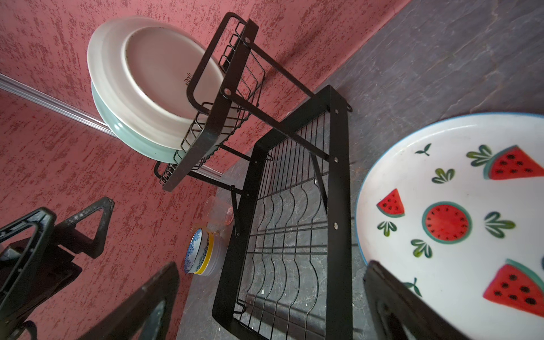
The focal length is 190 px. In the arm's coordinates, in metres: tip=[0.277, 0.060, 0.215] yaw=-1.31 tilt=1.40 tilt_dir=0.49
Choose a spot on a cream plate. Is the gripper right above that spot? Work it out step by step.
Cream plate: at (448, 216)
Spot straight below the gripper: (437, 322)
Offset right in the picture ≈ 0.057 m
Offset up in the picture ≈ 0.075 m
Picture right, in the arm's axes = (cos(yaw), sin(yaw)) = (cos(-1.31), sin(-1.31)) = (0.258, -0.966)
Picture up, in the arm's axes = (-sin(yaw), cos(yaw)) = (0.966, 0.258)
Move = offset right * picture right + offset up * picture up = 0.057 * (0.258, -0.966) + 0.075 * (0.966, 0.258) = (0.087, -0.036) m
Goal = tip + move = (0.277, 0.060) + (0.087, -0.036) = (0.364, 0.024) m
Distance to move = sqrt(0.087^2 + (-0.036)^2) = 0.094 m
Lined up (within 0.02 m)? 0.094 >= 0.02, so no
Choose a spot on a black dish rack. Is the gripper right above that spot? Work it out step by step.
Black dish rack: at (278, 171)
Spot straight below the gripper: (437, 322)
Offset right in the picture ≈ -0.177 m
Offset up in the picture ≈ 0.312 m
Picture right, in the arm's axes = (cos(yaw), sin(yaw)) = (cos(-1.31), sin(-1.31)) = (0.258, -0.966)
Picture up, in the arm's axes = (-sin(yaw), cos(yaw)) = (0.966, 0.258)
Move = offset right * picture right + offset up * picture up = -0.177 * (0.258, -0.966) + 0.312 * (0.966, 0.258) = (0.256, 0.251) m
Goal = tip + move = (0.277, 0.060) + (0.256, 0.251) = (0.533, 0.311) m
Distance to move = sqrt(0.256^2 + 0.251^2) = 0.359 m
Lined up (within 0.02 m)? 0.359 >= 0.02, so no
